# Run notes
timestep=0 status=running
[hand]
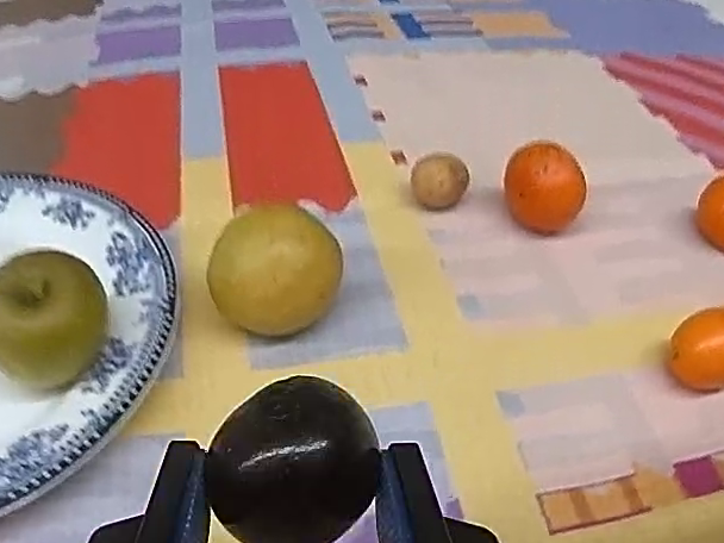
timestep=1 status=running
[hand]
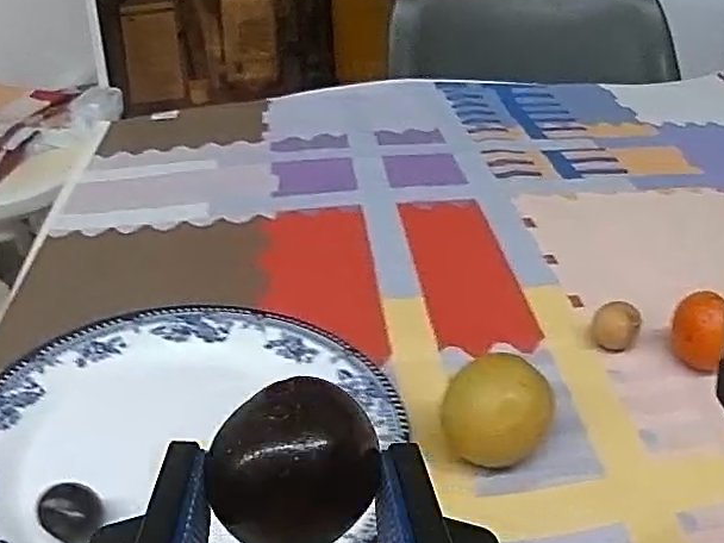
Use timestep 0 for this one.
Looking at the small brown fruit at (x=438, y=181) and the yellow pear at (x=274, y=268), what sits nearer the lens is the yellow pear.
